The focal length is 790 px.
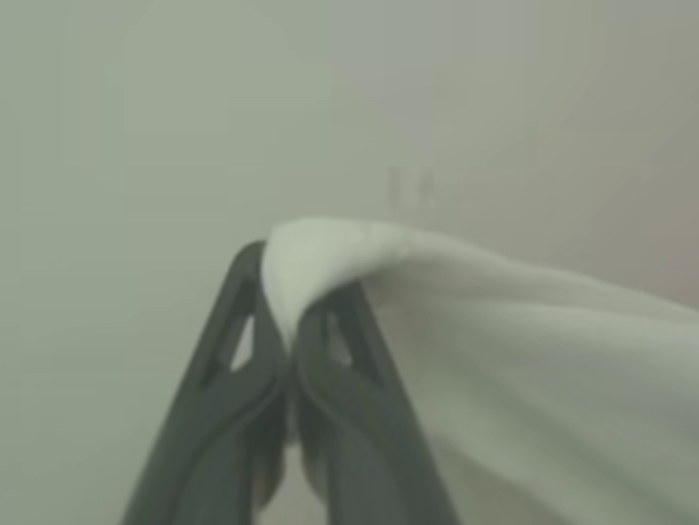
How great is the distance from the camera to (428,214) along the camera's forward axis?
28.3 centimetres

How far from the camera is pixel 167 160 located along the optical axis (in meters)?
0.273

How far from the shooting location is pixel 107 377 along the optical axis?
0.315 metres

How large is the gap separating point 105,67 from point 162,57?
0.019 metres

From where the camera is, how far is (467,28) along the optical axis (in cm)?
26.1

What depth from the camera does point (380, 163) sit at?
276mm

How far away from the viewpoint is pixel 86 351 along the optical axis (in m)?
0.310

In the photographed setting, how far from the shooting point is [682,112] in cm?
27.6

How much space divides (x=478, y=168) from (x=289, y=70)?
0.075m

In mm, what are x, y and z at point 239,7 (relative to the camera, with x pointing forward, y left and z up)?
(254, 36, 84)

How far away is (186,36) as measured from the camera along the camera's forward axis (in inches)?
10.12

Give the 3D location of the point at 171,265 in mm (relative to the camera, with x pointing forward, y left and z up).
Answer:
(290, 65, -1)

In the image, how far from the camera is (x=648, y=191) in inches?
11.24

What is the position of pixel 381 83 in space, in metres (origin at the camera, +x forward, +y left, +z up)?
(0.266, -0.011, 0.061)
